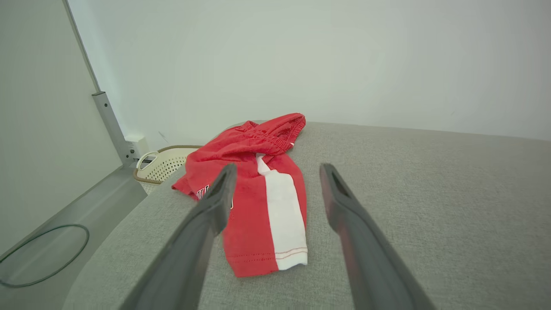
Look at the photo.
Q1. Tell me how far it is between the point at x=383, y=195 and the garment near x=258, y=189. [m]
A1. Estimated: 0.150 m.

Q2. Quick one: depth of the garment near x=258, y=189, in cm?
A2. Roughly 23.3 cm.

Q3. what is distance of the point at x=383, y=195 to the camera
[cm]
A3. Maybe 24.9 cm.

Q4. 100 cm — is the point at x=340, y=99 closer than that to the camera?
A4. Yep.

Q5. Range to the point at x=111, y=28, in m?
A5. 0.670 m, roughly.

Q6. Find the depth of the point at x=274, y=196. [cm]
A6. That's 23.4 cm.

